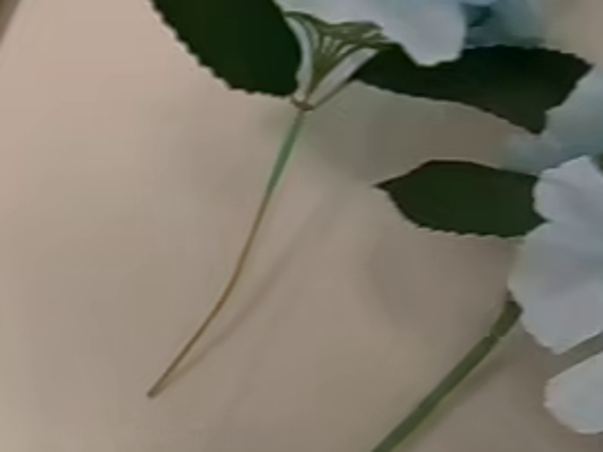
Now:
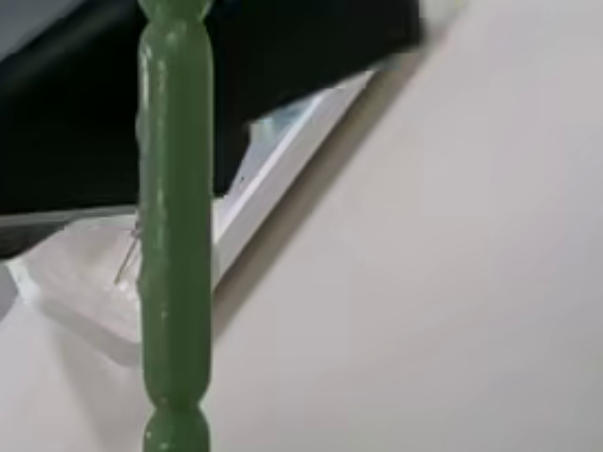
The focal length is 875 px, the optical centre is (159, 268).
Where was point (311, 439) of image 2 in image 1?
[44, 153]
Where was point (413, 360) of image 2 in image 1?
[102, 77]
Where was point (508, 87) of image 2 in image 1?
out of view
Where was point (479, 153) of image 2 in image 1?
out of view
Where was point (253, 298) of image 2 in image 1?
out of view
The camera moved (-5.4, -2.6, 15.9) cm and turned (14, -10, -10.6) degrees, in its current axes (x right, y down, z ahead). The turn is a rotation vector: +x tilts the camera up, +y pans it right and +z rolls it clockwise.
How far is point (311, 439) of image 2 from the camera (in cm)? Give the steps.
Match in image 1: (44, 153)
Lens distortion: small
Without the rotation = (44, 153) rotated by (-14, 10, 10.6) degrees = (201, 362)
Disparity in x = 201 − 311 = -110 px
Pixels from centre = 201 − 159 = 42 px
Depth = (focal length × move right − pixels from centre × move ahead) / disparity = (875 × (-5.4) − 42 × 15.9) / (-110) = (-4725 − 667.8) / (-110) = -5392.8 / (-110) = 49.0 cm
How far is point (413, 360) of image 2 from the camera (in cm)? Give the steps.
Match in image 1: (102, 77)
Lens distortion: small
Without the rotation = (102, 77) rotated by (-14, 10, 10.6) degrees = (271, 300)
Disparity in x = 271 − 413 = -142 px
Pixels from centre = 271 − 159 = 112 px
Depth = (focal length × move right − pixels from centre × move ahead) / disparity = (875 × (-5.4) − 112 × 15.9) / (-142) = (-4725 − 1780.8) / (-142) = -6505.8 / (-142) = 45.8 cm
